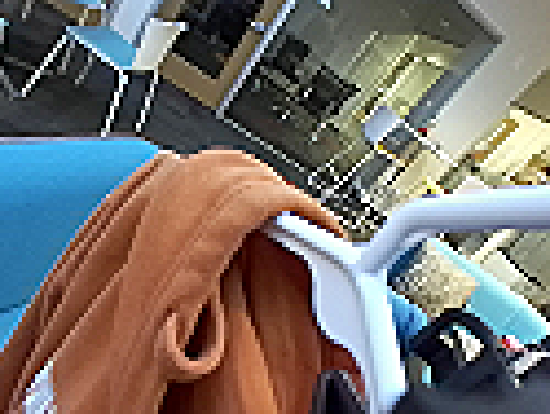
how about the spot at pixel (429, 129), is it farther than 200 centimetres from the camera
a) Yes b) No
a
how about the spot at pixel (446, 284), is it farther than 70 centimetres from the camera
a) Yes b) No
a
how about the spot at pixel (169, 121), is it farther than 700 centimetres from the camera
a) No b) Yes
a
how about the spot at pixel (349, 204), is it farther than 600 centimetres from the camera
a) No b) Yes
a
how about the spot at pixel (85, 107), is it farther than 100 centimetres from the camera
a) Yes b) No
a
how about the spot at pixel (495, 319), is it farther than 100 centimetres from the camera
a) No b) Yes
b
